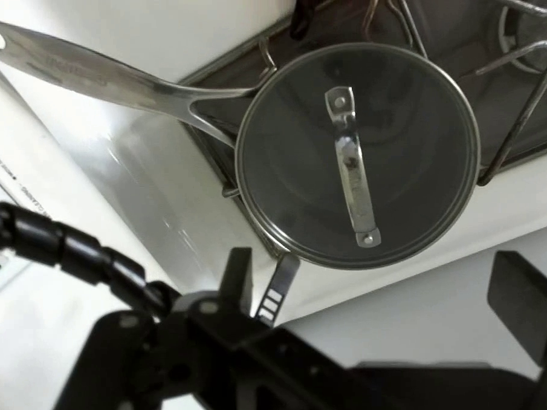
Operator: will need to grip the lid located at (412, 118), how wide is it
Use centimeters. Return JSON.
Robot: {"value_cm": 16.7}
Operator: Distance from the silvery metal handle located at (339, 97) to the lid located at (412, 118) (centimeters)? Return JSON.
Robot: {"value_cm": 5.9}
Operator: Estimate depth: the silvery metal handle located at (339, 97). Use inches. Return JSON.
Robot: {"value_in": 11.0}
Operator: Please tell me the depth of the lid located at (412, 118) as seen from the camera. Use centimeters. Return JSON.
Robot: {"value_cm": 30.5}
